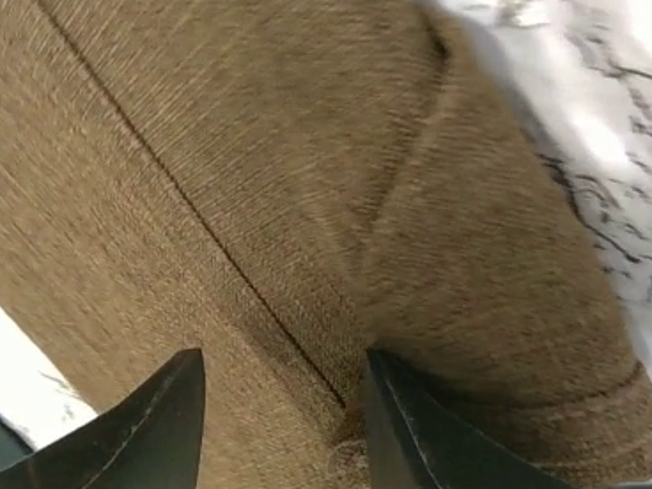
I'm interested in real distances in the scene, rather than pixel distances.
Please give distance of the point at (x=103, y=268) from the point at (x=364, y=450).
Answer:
About 8.0 cm apart.
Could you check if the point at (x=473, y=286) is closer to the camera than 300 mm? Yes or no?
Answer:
Yes
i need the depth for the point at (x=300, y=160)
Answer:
Maybe 13.0 cm.
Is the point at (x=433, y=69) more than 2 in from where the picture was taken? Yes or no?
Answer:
Yes
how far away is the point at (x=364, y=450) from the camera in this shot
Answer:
Close to 16.2 cm.
